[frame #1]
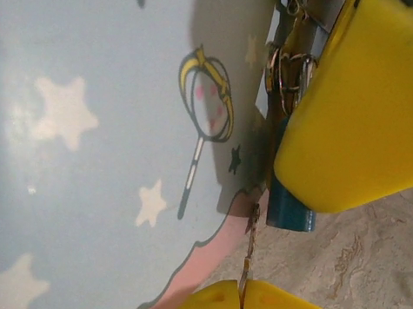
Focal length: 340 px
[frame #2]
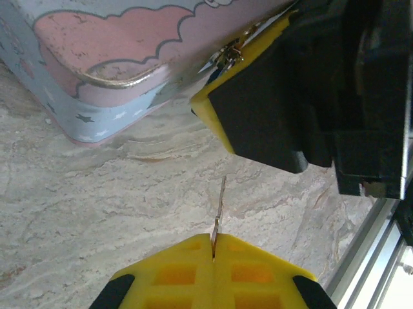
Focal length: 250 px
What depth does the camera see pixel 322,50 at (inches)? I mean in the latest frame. 2.9 in.
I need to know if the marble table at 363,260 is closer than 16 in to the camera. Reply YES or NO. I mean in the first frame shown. YES.
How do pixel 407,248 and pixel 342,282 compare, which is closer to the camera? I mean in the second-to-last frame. Pixel 342,282.
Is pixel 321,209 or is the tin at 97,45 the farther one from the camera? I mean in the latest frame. Pixel 321,209.
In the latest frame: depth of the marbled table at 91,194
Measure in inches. 5.5 in.
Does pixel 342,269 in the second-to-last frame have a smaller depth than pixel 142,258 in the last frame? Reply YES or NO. NO.
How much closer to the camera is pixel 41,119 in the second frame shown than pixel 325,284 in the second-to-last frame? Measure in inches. 4.4 in.
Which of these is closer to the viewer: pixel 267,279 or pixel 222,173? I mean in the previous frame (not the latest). Pixel 222,173.
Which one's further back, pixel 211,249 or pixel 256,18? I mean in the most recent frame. Pixel 256,18.
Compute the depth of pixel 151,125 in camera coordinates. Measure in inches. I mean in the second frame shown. 6.5 in.
